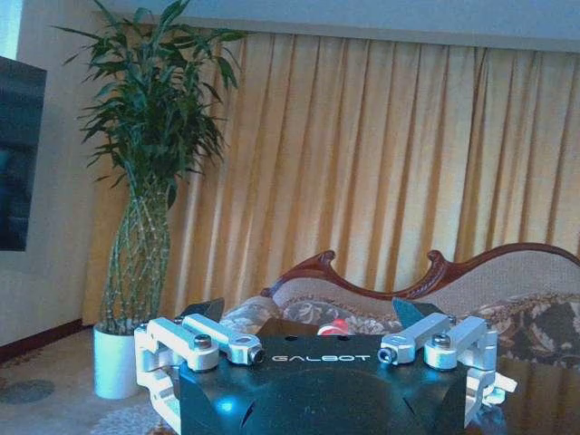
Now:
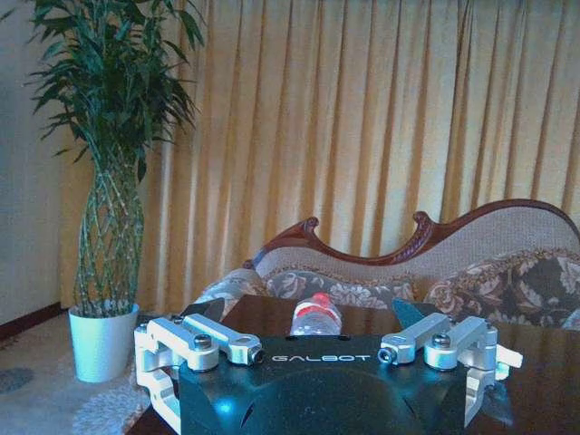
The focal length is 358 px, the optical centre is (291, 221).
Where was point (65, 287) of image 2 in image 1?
[91, 304]
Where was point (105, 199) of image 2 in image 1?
[137, 223]
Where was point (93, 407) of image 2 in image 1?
[110, 423]
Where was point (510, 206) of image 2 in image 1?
[524, 249]
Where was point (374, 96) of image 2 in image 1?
[393, 138]
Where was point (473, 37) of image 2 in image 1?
[489, 87]
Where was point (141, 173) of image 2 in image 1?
[171, 201]
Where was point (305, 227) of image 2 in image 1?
[322, 259]
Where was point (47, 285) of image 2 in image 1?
[72, 302]
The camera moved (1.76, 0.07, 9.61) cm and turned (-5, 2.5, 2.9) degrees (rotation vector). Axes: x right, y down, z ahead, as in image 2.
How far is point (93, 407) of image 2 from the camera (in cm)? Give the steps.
Match in image 1: (110, 423)
Lens distortion: small
With the camera's turn undone = (110, 423) rotated by (5, -2.5, -2.9) degrees = (108, 396)
Disparity in x = 108 - 93 = 15 px
Pixels from centre = 108 - 291 = -183 px
Depth = (focal length * move right - pixels from centre * move ahead) / disparity = (358 * 1.76 - (-183) * 9.61) / 15 = (630.08 - (-1758.63)) / 15 = 2388.71 / 15 = 159.2 cm
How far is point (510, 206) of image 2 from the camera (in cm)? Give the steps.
Match in image 1: (524, 249)
Lens distortion: small
With the camera's turn undone = (524, 249) rotated by (5, -2.5, -2.9) degrees = (502, 206)
Disparity in x = 502 - 510 = -8 px, too small to triangulate
Estimated depth ~ 176.4 cm
